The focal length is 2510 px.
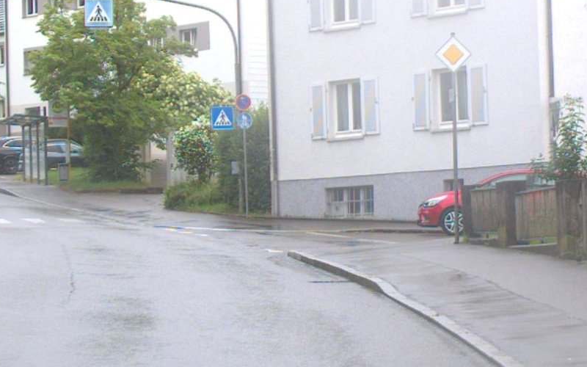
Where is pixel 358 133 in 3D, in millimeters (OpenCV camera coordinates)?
(1639, -1258, 63741)

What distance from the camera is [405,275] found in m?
28.6

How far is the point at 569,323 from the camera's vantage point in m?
20.7

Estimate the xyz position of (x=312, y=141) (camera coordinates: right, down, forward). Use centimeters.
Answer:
(48, -108, 6500)

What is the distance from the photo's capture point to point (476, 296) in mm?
24375

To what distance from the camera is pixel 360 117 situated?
64.0 metres

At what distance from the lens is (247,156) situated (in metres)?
68.4

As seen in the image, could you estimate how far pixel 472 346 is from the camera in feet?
63.8

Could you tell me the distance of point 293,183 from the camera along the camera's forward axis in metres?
65.8

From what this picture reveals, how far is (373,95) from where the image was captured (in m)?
63.6

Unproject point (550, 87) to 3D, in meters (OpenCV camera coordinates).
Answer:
(6.00, -2.22, 58.83)

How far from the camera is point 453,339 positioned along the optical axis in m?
20.0
